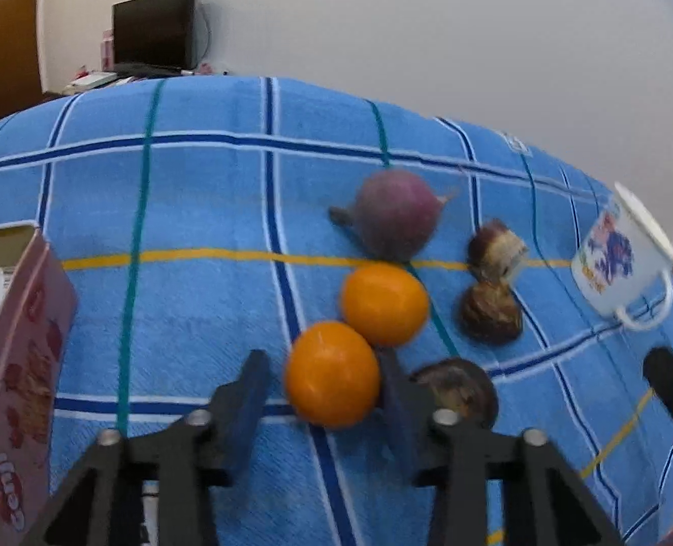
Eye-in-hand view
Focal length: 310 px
depth at the spot at 454,147 = 216 mm
3D dist the spot at 179,267 to the spot at 302,217 = 78 mm
depth of the spot at 179,267 = 143 mm
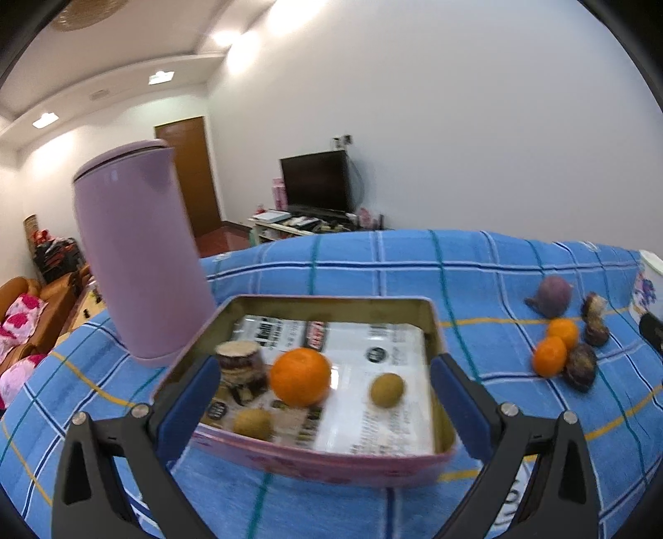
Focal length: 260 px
depth at the spot at 353,364 = 216 mm
3D dist the spot at 353,364 to the spot at 235,465 = 131 mm
depth of the spot at 238,280 = 333 mm
